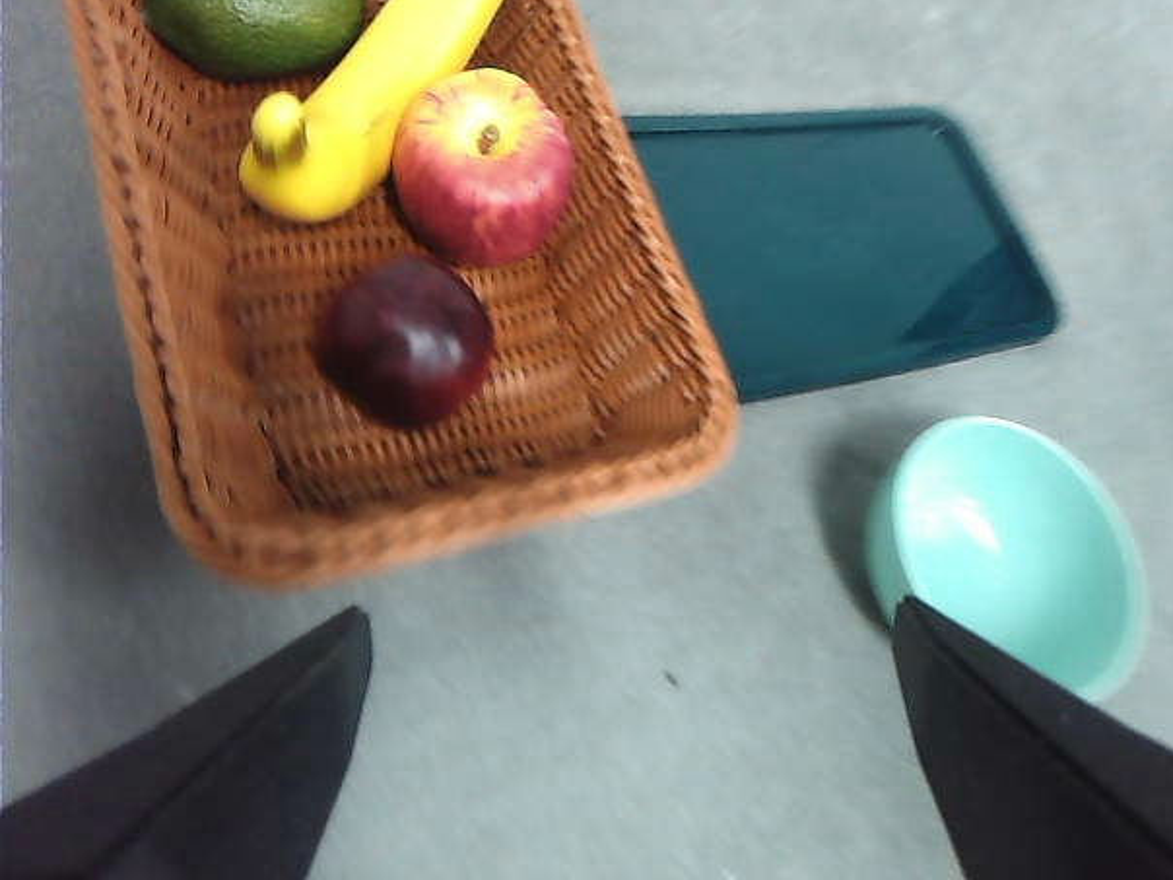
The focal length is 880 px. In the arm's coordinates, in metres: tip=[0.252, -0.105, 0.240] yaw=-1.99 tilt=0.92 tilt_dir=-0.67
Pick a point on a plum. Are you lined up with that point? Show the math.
Plum: pixel (404, 342)
Where the gripper would land, going straight down: (443, 806)
Offset right in the picture ≈ -0.037 m
Offset up in the picture ≈ 0.134 m
Picture right, in the arm's axes = (cos(yaw), sin(yaw)) = (cos(-1.99), sin(-1.99)) = (-0.407, -0.913)
Picture up, in the arm's axes = (-sin(yaw), cos(yaw)) = (0.913, -0.407)
Move = offset right × picture right + offset up × picture up = -0.037 × (-0.407, -0.913) + 0.134 × (0.913, -0.407) = (0.137, -0.021) m
Target = tip + move = (0.252, -0.105) + (0.137, -0.021) = (0.389, -0.126) m
Length of the move = √(0.137² + (-0.021)²) = 0.139 m
Lined up (within 0.02 m)? 0.139 ≥ 0.02, so no
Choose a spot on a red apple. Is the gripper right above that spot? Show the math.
Red apple: pixel (482, 166)
Where the gripper would land, going straight down: (443, 806)
Offset right in the picture ≈ -0.018 m, ignoring height (the point only appears right of the landing spot because of the viewpoint)
Offset up in the picture ≈ 0.209 m
Picture right, in the arm's axes = (cos(yaw), sin(yaw)) = (cos(-1.99), sin(-1.99)) = (-0.407, -0.913)
Picture up, in the arm's axes = (-sin(yaw), cos(yaw)) = (0.913, -0.407)
Move = offset right × picture right + offset up × picture up = -0.018 × (-0.407, -0.913) + 0.209 × (0.913, -0.407) = (0.198, -0.069) m
Target = tip + move = (0.252, -0.105) + (0.198, -0.069) = (0.450, -0.174) m
Length of the move = √(0.198² + (-0.069)²) = 0.210 m
Lined up (within 0.02 m)? 0.210 ≥ 0.02, so no
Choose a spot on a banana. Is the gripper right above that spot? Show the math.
Banana: pixel (379, 74)
Where the gripper would land, going straight down: (443, 806)
Offset right in the picture ≈ -0.061 m
Offset up in the picture ≈ 0.254 m
Picture right, in the arm's axes = (cos(yaw), sin(yaw)) = (cos(-1.99), sin(-1.99)) = (-0.407, -0.913)
Picture up, in the arm's axes = (-sin(yaw), cos(yaw)) = (0.913, -0.407)
Move = offset right × picture right + offset up × picture up = -0.061 × (-0.407, -0.913) + 0.254 × (0.913, -0.407) = (0.257, -0.048) m
Target = tip + move = (0.252, -0.105) + (0.257, -0.048) = (0.509, -0.153) m
Length of the move = √(0.257² + (-0.048)²) = 0.261 m
Lined up (within 0.02 m)? 0.261 ≥ 0.02, so no
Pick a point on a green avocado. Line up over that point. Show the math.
Green avocado: pixel (255, 6)
Where the gripper would land, going straight down: (443, 806)
Offset right in the picture ≈ -0.110 m
Offset up in the picture ≈ 0.274 m
Picture right, in the arm's axes = (cos(yaw), sin(yaw)) = (cos(-1.99), sin(-1.99)) = (-0.407, -0.913)
Picture up, in the arm's axes = (-sin(yaw), cos(yaw)) = (0.913, -0.407)
Move = offset right × picture right + offset up × picture up = -0.110 × (-0.407, -0.913) + 0.274 × (0.913, -0.407) = (0.295, -0.011) m
Target = tip + move = (0.252, -0.105) + (0.295, -0.011) = (0.547, -0.116) m
Length of the move = √(0.295² + (-0.011)²) = 0.295 m
Lined up already (within 0.02 m)? 0.295 ≥ 0.02, so no
